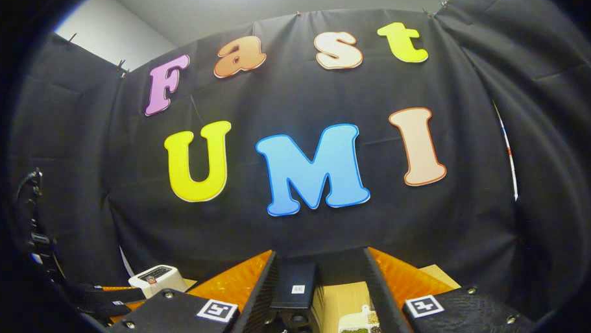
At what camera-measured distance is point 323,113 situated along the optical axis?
673mm

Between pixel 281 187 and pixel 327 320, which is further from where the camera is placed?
pixel 281 187

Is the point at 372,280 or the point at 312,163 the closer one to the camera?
the point at 372,280

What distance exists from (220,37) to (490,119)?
1.267 m

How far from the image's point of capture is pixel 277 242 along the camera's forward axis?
649 millimetres

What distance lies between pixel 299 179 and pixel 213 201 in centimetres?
32.4

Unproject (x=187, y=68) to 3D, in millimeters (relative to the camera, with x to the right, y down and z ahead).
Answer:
(-511, -507, 771)

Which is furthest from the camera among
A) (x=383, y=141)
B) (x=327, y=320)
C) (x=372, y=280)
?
(x=383, y=141)

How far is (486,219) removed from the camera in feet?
1.670

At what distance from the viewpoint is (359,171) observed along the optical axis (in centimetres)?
63.6

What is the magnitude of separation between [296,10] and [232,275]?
1255 millimetres

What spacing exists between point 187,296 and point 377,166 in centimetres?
64.4

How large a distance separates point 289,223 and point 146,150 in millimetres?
707

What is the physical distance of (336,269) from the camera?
0.608 meters

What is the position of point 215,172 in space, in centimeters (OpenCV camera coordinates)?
(-28.5, 2.6, 70.6)

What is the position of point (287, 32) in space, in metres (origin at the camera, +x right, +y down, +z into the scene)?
(-0.054, -0.669, 0.740)

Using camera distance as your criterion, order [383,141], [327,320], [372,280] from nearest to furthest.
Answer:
1. [372,280]
2. [327,320]
3. [383,141]

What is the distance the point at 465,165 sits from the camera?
22.46 inches

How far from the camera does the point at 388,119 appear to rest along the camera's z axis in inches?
25.18

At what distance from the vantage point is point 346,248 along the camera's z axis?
24.10 inches

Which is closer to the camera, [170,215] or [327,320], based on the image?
[327,320]

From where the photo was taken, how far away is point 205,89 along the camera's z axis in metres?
0.752

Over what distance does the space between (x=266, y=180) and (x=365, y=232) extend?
374mm
